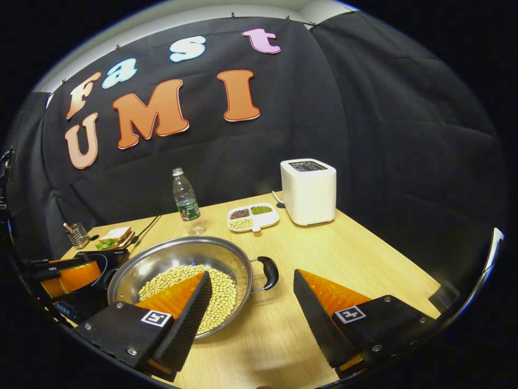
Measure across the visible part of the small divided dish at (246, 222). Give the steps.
Real size ≈ 15.1 cm
Opposite edges: (227, 222), (277, 213)
Size in pixels = √((277 - 227)² + (222 - 213)²) = 51 px
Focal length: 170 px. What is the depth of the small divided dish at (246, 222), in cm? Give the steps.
Distance = focal length · real size / size in pixels = 170 · 15.1 / 51 = 50.3 cm
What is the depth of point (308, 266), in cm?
30.2
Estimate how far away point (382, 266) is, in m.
0.23
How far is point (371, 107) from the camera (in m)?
0.57
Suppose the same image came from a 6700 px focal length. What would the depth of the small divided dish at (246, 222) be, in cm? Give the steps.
Distance = focal length · real size / size in pixels = 6700 · 15.1 / 51 = 1983.7 cm
